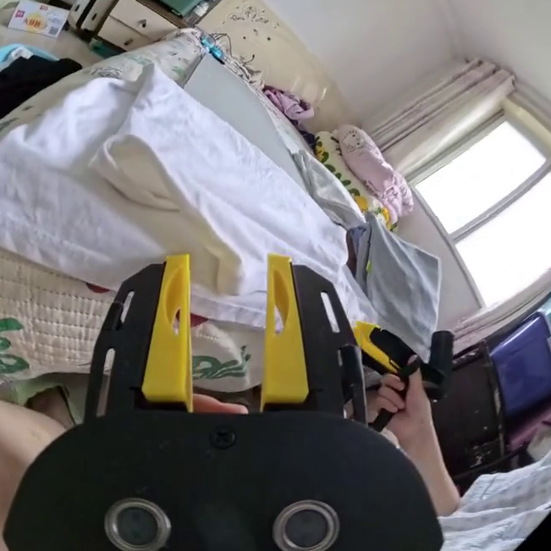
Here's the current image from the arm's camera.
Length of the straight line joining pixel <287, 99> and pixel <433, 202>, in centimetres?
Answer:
around 205.1 cm
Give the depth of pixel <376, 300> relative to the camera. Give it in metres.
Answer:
around 0.711 m
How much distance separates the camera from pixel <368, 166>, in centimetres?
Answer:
around 189.7 cm
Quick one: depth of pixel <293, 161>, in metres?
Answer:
around 1.002 m
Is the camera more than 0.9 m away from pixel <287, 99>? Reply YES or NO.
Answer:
YES
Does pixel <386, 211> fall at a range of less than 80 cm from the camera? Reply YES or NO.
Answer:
NO
